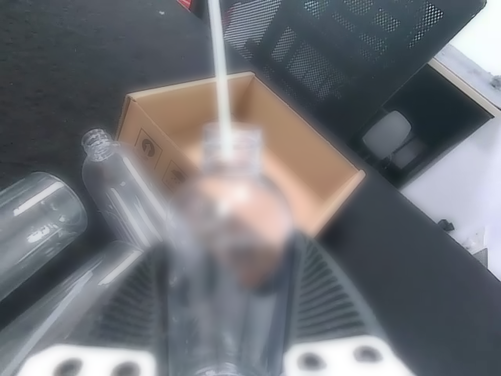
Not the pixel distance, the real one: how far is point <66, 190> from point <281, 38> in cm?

53.5 cm.

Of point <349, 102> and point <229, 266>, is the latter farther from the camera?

No.

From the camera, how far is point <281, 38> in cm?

63.1 cm.

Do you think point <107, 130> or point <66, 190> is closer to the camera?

Point <66, 190>.

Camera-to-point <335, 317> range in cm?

8.8 cm.

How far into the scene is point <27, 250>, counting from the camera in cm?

17.7 cm.

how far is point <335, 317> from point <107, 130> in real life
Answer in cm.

25.5 cm.

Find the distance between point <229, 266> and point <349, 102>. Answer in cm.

55.3 cm.

